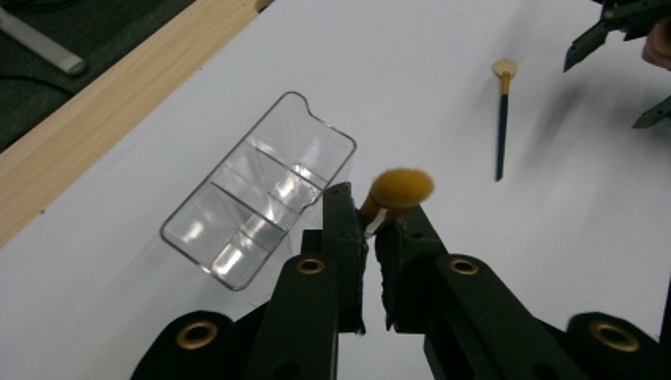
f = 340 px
Report the depth value at the point at [353, 162]. Use meters. Answer in a sentence. In this image, the depth of the point at [353, 162] is roughly 0.334 metres.
Give me the range from the camera to the point at [614, 333]. Use meters. Answer in a sentence. The camera's distance to the point at [614, 333] comes out to 0.057 metres.
Under 0.098 metres from the camera, the point at [445, 300]? Return a boolean. true
